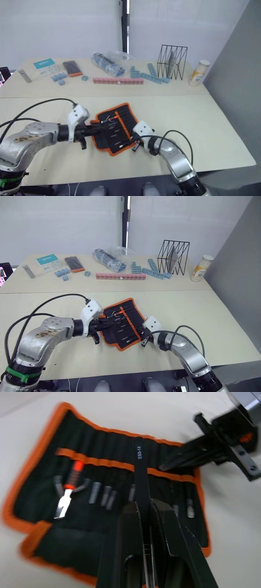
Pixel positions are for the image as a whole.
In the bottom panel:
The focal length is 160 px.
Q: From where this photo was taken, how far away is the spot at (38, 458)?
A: 0.182 m
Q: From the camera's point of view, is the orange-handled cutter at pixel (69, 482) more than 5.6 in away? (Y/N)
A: Y
